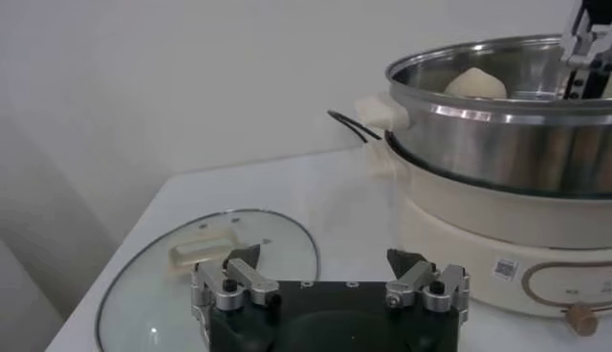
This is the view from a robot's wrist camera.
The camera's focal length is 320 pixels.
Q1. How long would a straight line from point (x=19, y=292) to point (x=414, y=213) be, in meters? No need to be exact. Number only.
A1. 0.79

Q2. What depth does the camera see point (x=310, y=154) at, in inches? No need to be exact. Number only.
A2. 28

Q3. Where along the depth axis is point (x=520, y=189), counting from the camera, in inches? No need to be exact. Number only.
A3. 10

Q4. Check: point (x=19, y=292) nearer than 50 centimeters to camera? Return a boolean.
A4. false

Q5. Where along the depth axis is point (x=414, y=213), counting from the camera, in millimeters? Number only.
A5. 355

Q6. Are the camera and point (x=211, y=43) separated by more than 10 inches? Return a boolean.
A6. true

